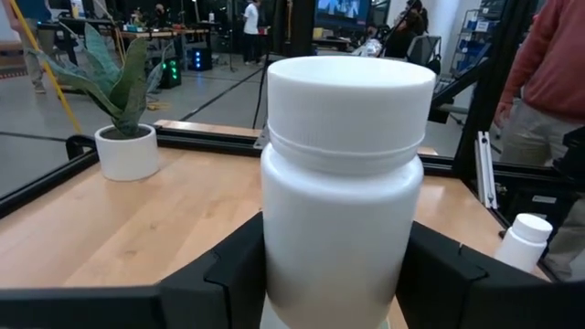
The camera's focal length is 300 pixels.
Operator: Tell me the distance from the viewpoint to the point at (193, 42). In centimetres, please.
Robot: around 498.1 centimetres
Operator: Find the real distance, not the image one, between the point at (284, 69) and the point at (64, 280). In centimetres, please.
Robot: around 38.1 centimetres
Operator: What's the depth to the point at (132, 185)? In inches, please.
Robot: around 19.6 inches
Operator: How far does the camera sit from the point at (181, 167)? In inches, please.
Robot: around 22.5 inches
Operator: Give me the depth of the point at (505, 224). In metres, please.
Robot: around 0.480 metres
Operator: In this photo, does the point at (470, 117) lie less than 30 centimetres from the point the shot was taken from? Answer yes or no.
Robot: no
